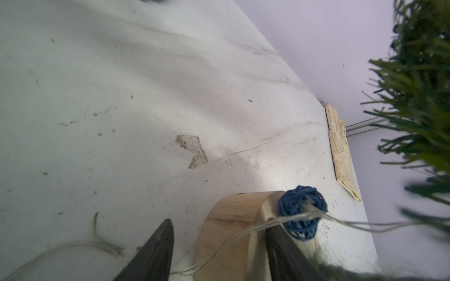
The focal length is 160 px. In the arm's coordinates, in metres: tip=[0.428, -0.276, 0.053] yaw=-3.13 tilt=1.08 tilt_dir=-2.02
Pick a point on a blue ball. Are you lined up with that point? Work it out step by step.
Blue ball: at (291, 202)
Going straight down, the gripper lands at: (193, 225)
Error right in the picture ≈ 0.029 m
Error up in the picture ≈ 0.013 m
Picture right, in the arm's axes = (cos(yaw), sin(yaw)) = (cos(-3.13), sin(-3.13)) = (-1.000, -0.012)
Picture up, in the arm's axes = (-sin(yaw), cos(yaw)) = (0.012, -1.000)
Move = error right × picture right + error up × picture up = 0.029 × (-1.000, -0.012) + 0.013 × (0.012, -1.000) = (-0.029, -0.013) m
Target = tip + move = (0.428, -0.276) + (-0.029, -0.013) = (0.399, -0.289) m
Distance to move = √((-0.029)² + (-0.013)²) = 0.032 m
Lined up (within 0.02 m)? 0.032 ≥ 0.02, so no
